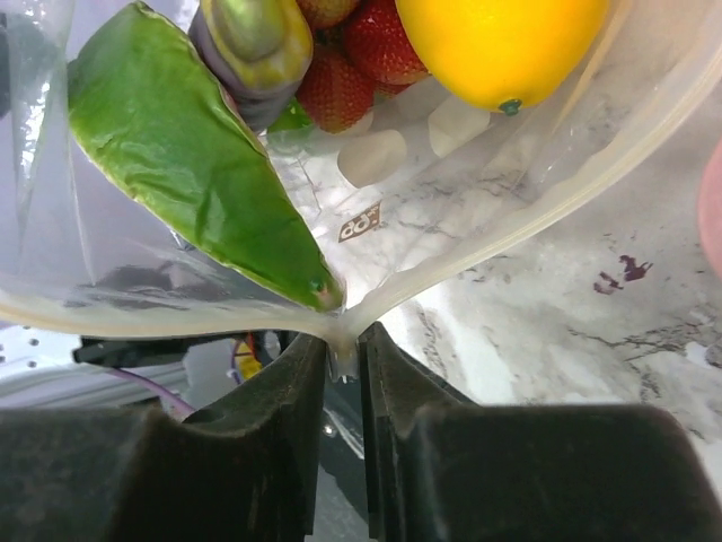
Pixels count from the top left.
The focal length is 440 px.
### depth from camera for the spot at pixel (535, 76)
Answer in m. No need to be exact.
Approximately 0.13 m

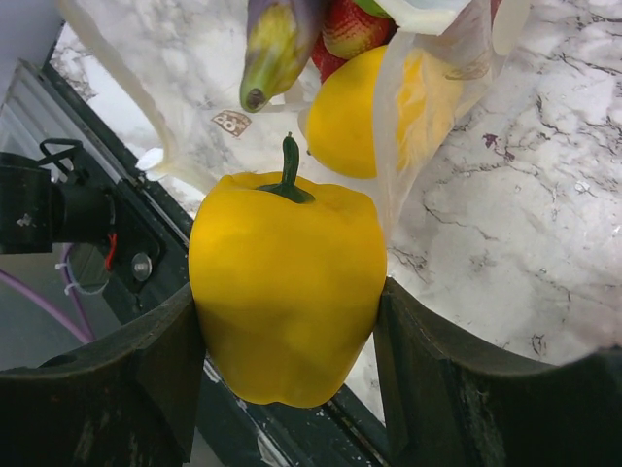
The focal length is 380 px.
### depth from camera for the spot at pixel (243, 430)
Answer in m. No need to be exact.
Approximately 0.35 m

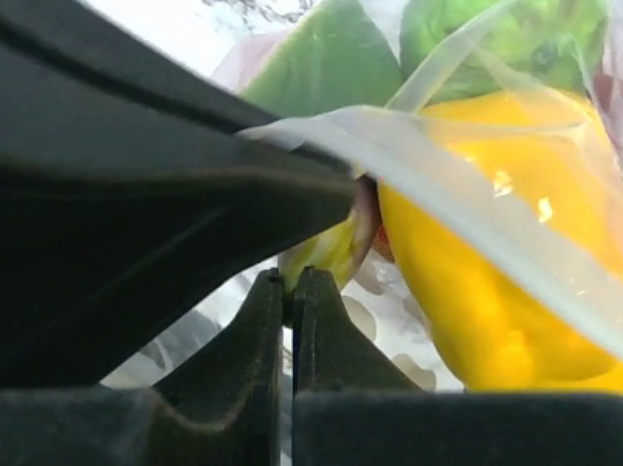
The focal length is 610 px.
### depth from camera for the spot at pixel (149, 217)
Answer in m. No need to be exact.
Approximately 0.09 m

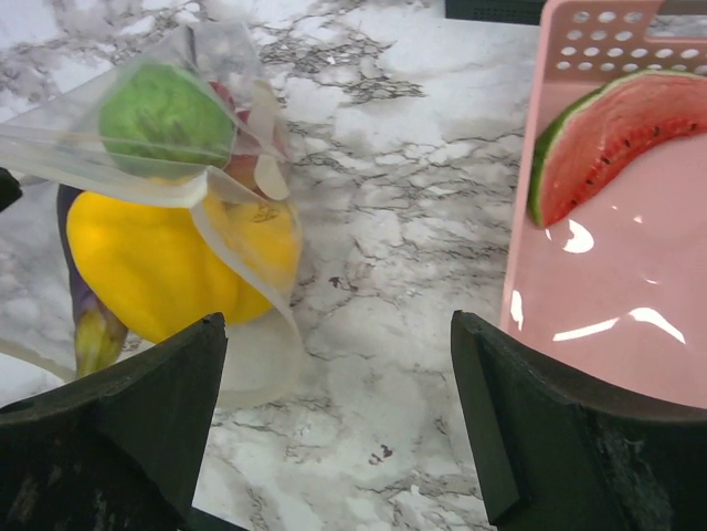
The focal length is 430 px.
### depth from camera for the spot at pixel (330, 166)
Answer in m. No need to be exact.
Approximately 0.37 m

